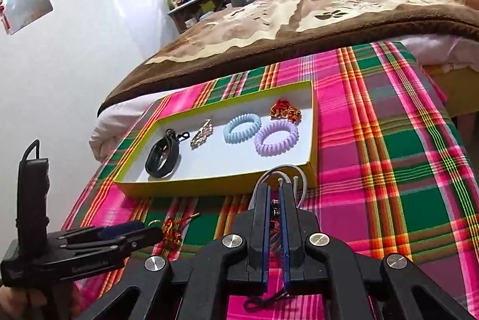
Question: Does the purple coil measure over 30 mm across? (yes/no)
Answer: Yes

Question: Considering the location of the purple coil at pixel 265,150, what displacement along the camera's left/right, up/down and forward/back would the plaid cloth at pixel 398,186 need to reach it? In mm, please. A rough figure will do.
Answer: Left 116 mm, up 26 mm, forward 89 mm

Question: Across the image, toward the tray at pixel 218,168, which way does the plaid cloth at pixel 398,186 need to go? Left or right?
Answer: Left

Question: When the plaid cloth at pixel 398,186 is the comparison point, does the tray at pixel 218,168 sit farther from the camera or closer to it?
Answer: Farther

